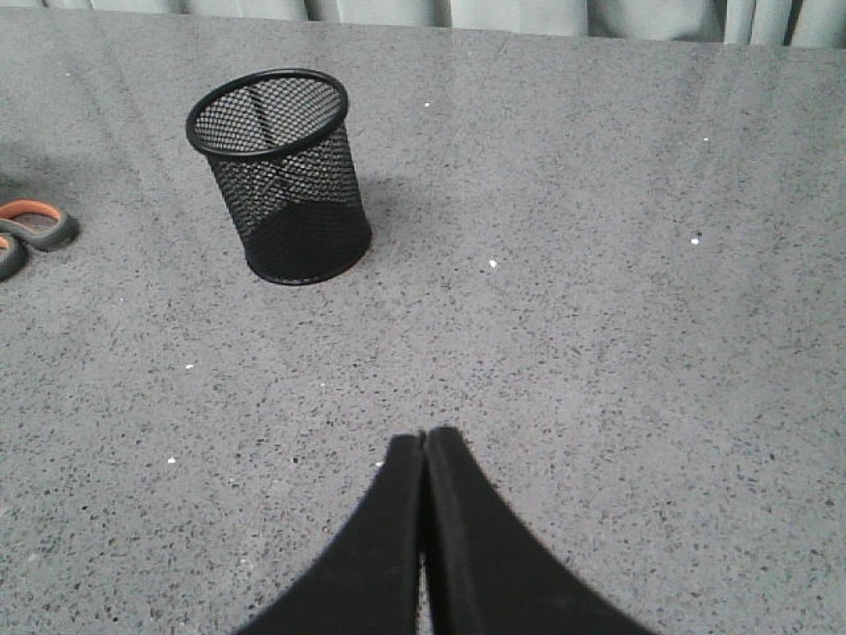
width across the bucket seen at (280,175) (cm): 7.4
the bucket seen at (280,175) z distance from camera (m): 0.335
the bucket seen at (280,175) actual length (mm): 124
